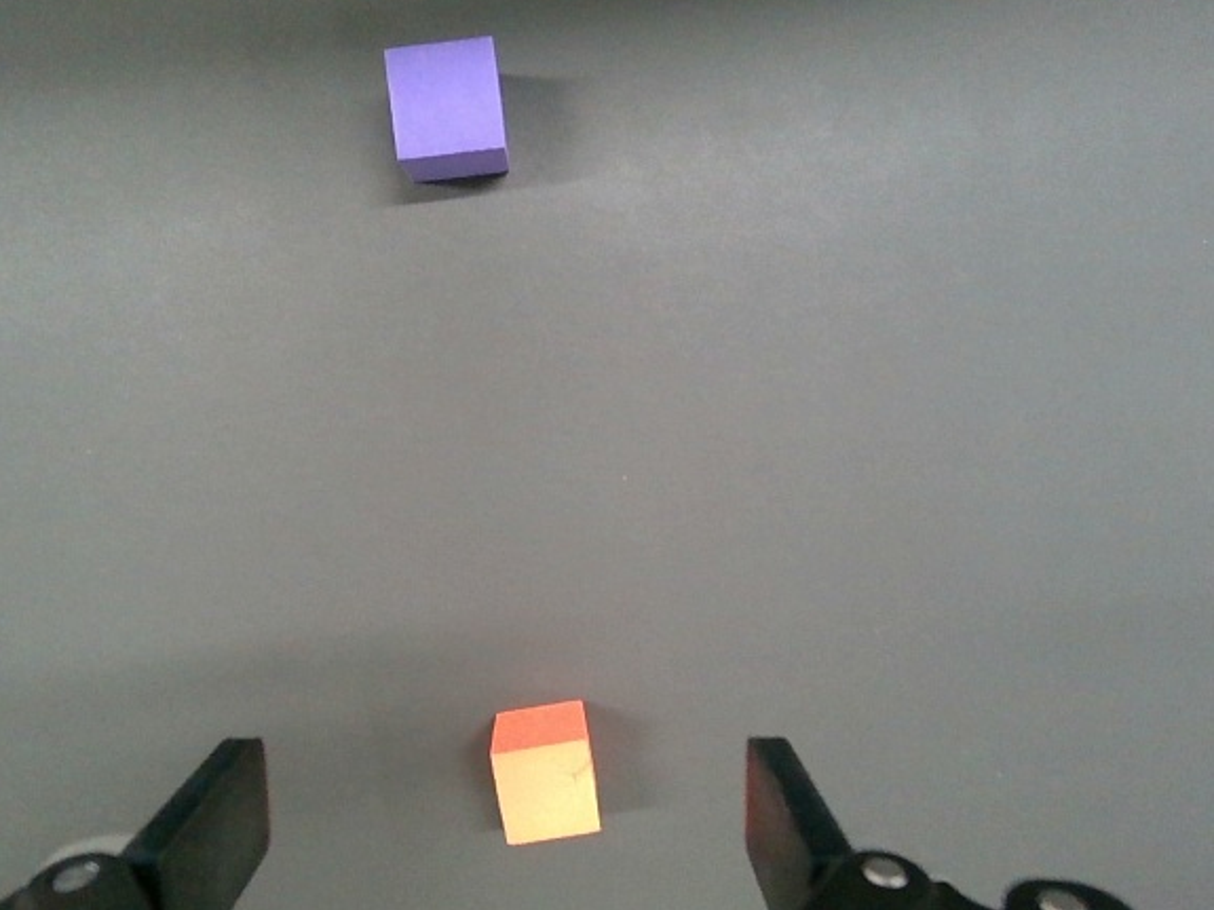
**What's the distance from my viewpoint to the orange block at pixel [541, 744]?
1: 20.1 inches
2: 41.9 inches**
1: 20.1 inches

**Is the purple block at pixel [442, 83] small enough across to fit a 1 inch opening?
1: No
2: Yes**
1: No

**Set the gripper width for the orange block at pixel [541, 744]: how wide is it?
1: 10.1 inches
2: 2.4 inches
3: 4.9 inches
4: 1.2 inches**
2: 2.4 inches

**What's the as-the-crow-flies distance from the purple block at pixel [442, 83] to the orange block at pixel [541, 744]?
1: 3.1 inches
2: 15.5 inches
3: 5.3 inches
4: 9.1 inches**
2: 15.5 inches

